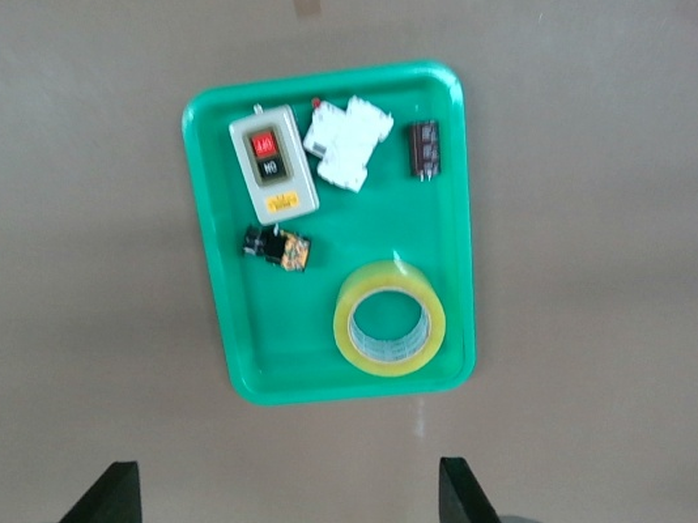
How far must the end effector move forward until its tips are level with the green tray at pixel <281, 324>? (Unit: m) 0.396
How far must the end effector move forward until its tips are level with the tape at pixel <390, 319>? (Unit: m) 0.389
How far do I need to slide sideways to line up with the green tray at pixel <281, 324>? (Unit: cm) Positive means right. -3.8
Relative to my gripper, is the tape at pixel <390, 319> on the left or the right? right
